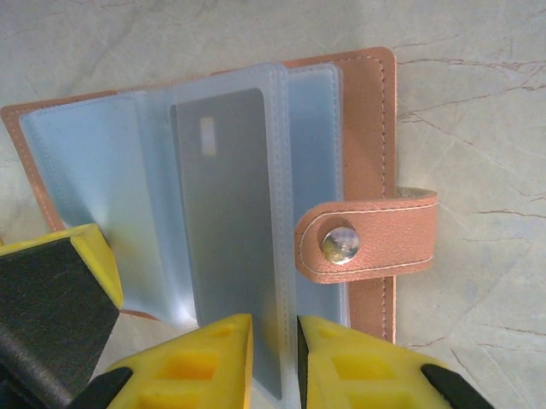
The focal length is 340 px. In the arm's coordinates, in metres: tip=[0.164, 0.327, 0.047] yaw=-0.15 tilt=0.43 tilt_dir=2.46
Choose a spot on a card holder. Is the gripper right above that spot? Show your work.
Card holder: at (371, 128)
Where the gripper would land: (277, 327)
Offset right in the image: about 0.020 m
Offset up in the image: about 0.055 m
Image right, in the arm's axes = (cos(yaw), sin(yaw)) = (cos(-0.15), sin(-0.15)) = (0.989, -0.149)
Image up, in the arm's axes = (-sin(yaw), cos(yaw)) = (0.149, 0.989)
Move = offset right * image right + offset up * image up = 0.020 * (0.989, -0.149) + 0.055 * (0.149, 0.989) = (0.028, 0.051) m
New position = tip + move = (0.164, 0.327) + (0.028, 0.051) = (0.192, 0.378) m
Distance to move = sqrt(0.028^2 + 0.051^2) = 0.058 m
Lined up (within 0.02 m)? 0.058 >= 0.02, so no
